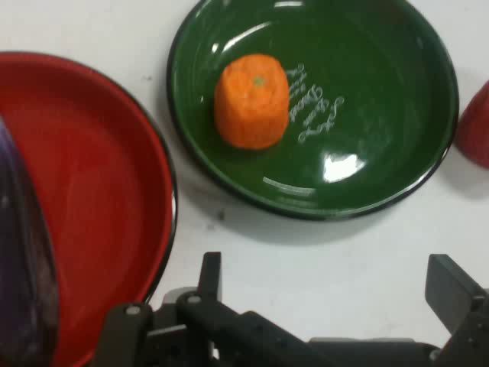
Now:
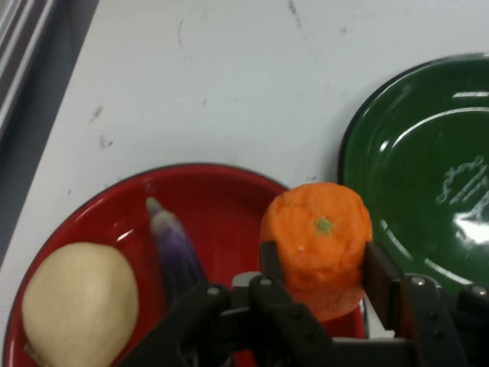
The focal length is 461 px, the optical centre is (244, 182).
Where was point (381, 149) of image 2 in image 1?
[213, 50]
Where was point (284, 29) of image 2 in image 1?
out of view
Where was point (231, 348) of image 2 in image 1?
moved
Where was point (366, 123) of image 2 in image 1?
[198, 25]
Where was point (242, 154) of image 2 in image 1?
[76, 52]
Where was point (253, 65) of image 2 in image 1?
out of view
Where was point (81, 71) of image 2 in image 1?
out of view
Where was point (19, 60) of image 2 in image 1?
out of view
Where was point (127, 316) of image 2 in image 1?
out of view
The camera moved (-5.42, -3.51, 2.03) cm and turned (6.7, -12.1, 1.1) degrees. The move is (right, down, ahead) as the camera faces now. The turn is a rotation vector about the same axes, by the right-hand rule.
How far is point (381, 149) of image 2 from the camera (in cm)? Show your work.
Match in image 1: (213, 50)
Lens distortion: small
Without the rotation = (213, 50) rotated by (-6.7, 12.1, -1.1) degrees = (309, 106)
Parallax in x = 309 - 381 = -72 px
Pixels from centre = 309 - 244 = 65 px
Depth = (focal length * move right - pixels from centre * move ahead) / parallax = (461 * (-5.42) - 65 * 2.03) / (-72) = (-2498.62 - 131.95) / (-72) = -2630.57 / (-72) = 36.5 cm
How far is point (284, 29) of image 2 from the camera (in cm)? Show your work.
Match in image 1: out of view, so can't triangulate
Depth ≈ 45.3 cm
